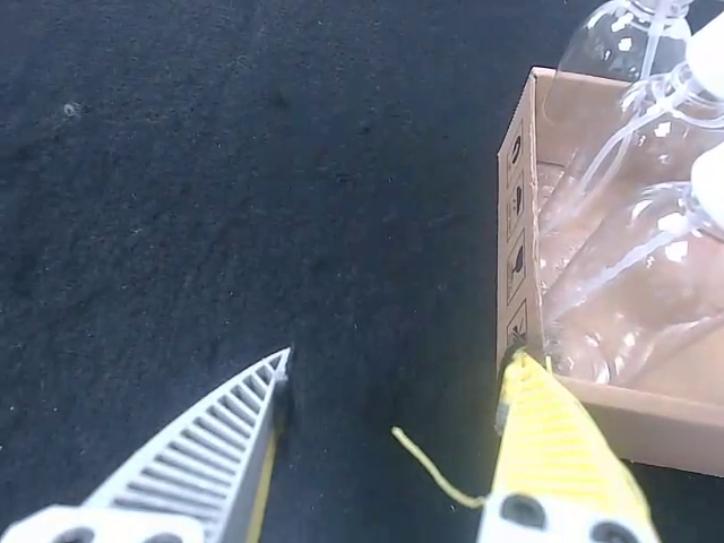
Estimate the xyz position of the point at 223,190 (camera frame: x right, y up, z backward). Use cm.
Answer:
(-6.8, 4.0, -25.4)

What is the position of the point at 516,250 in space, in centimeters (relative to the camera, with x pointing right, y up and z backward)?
(5.7, 0.7, -18.7)

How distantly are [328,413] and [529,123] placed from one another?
14.5 cm

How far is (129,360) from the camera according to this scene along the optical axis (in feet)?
0.669

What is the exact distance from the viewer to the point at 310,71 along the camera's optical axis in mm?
307

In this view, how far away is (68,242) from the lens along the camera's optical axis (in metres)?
0.234

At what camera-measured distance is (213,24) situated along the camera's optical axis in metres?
0.331

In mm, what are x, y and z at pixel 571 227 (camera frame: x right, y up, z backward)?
(90, 18, -217)

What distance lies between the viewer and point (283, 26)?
331mm

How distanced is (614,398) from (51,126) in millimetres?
294

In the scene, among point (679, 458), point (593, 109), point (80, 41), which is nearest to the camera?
point (679, 458)

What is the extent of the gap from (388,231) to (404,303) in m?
0.040

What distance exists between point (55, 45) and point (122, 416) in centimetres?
25.1

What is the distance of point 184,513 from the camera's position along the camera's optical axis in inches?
3.14

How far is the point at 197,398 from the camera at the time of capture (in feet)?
0.644

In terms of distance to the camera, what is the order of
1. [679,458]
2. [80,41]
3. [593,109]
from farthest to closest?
[80,41]
[593,109]
[679,458]

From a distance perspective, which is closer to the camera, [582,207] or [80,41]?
[582,207]

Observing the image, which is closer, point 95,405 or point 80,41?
point 95,405

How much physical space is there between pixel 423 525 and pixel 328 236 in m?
0.127

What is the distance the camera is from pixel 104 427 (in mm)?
189

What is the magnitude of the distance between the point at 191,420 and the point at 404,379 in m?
0.117

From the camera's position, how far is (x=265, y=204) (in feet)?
0.820
